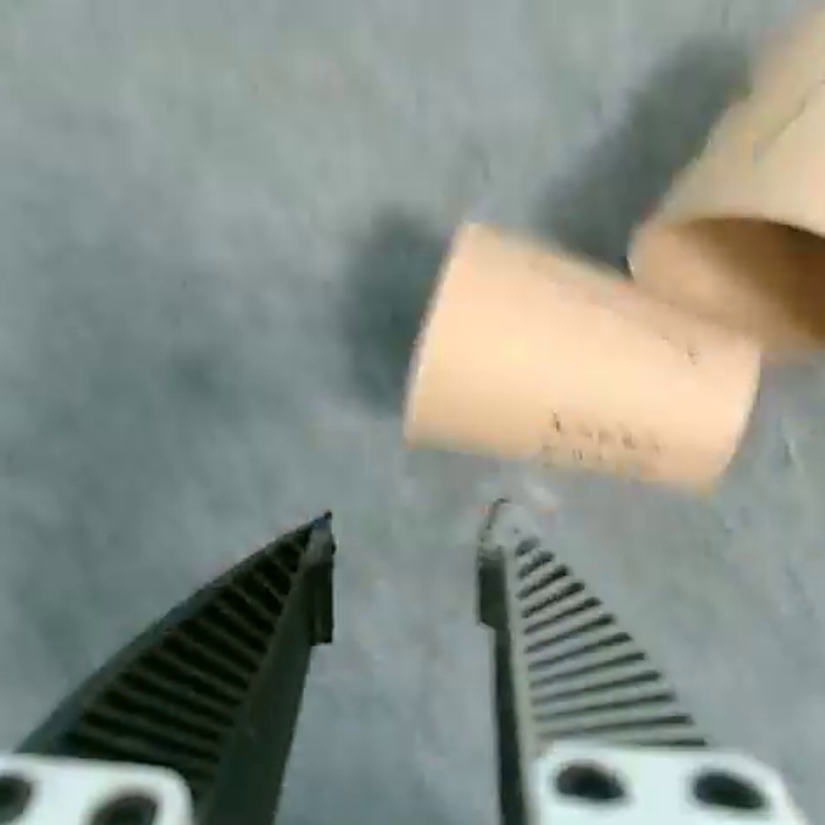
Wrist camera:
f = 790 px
how long is the brown paper cup seen at 548,360
Report lengths in meters.
~0.088 m
